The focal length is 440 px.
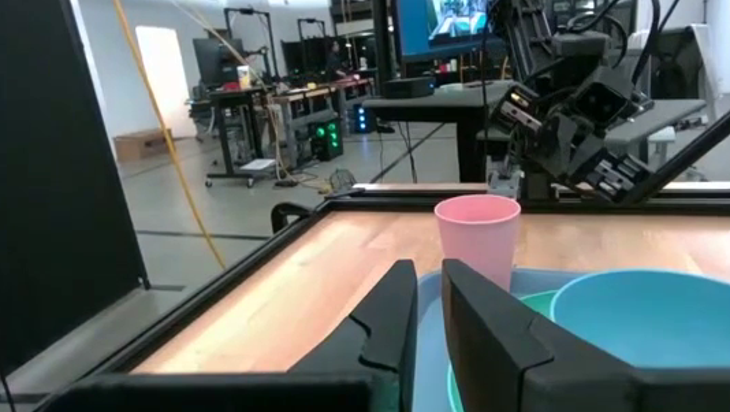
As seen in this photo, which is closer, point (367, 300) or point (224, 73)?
point (367, 300)

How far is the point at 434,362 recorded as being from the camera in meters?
0.387

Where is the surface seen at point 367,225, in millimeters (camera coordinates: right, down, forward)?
(4, 31, 736)

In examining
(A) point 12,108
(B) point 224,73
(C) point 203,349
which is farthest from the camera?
(B) point 224,73

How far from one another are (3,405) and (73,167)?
1.054 meters

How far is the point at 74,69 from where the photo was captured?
2223 mm

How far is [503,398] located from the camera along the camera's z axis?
0.217 ft

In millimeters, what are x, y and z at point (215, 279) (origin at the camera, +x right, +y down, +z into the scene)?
(-190, 93, 570)

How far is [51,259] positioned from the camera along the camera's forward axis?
2.081m

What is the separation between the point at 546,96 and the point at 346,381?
1.878 feet

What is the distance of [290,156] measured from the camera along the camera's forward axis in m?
4.652

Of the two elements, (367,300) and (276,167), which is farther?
(276,167)

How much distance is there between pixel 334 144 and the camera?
4926 millimetres

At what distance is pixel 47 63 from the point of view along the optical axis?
2075 mm

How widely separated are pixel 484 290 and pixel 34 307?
2.455 m

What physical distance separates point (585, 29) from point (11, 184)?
7.319 feet

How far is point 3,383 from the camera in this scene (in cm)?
184.8

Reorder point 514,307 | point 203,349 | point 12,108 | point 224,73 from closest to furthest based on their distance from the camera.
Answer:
point 514,307 < point 203,349 < point 12,108 < point 224,73

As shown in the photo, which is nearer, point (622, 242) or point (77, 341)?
point (622, 242)

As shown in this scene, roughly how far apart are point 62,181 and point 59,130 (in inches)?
9.45

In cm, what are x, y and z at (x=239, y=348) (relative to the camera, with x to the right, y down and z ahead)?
(-12.4, 14.1, 44.7)

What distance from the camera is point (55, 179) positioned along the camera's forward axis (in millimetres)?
2099

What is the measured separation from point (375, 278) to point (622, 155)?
32.1cm
